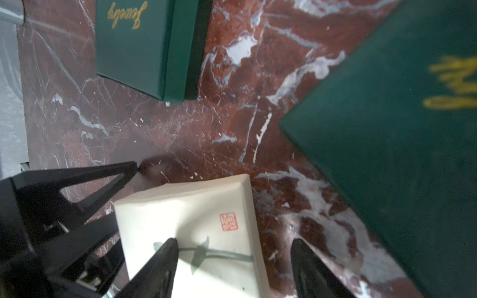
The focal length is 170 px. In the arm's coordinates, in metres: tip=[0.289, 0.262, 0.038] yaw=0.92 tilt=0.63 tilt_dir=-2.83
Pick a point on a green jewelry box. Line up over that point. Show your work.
Green jewelry box: at (134, 49)
Spot straight below the gripper: (233, 245)
Gap right in the image ≈ -0.071 m
Gap up in the image ≈ 0.108 m
Image right, in the arm's axes = (cos(yaw), sin(yaw)) = (cos(0.92), sin(0.92)) = (0.606, 0.796)
Image up, in the arm's axes = (-sin(yaw), cos(yaw)) = (-0.796, 0.606)
Move = gap right * image right + gap up * image up = -0.071 * (0.606, 0.796) + 0.108 * (-0.796, 0.606) = (-0.129, 0.009) m
New position = tip + move = (0.289, 0.262) + (-0.129, 0.009) = (0.160, 0.271) m
Distance to move = sqrt((-0.129)^2 + 0.009^2) = 0.129 m
Lined up to begin with (within 0.02 m)? 0.129 >= 0.02, so no
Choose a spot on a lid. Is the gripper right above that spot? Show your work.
Lid: at (196, 214)
Spot straight below the gripper: (233, 245)
Gap right in the image ≈ -0.017 m
Gap up in the image ≈ 0.017 m
Image right, in the arm's axes = (cos(yaw), sin(yaw)) = (cos(0.92), sin(0.92)) = (0.606, 0.796)
Image up, in the arm's axes = (-sin(yaw), cos(yaw)) = (-0.796, 0.606)
Move = gap right * image right + gap up * image up = -0.017 * (0.606, 0.796) + 0.017 * (-0.796, 0.606) = (-0.024, -0.003) m
New position = tip + move = (0.289, 0.262) + (-0.024, -0.003) = (0.265, 0.259) m
Distance to move = sqrt((-0.024)^2 + (-0.003)^2) = 0.024 m
Lined up (within 0.02 m)? 0.024 >= 0.02, so no
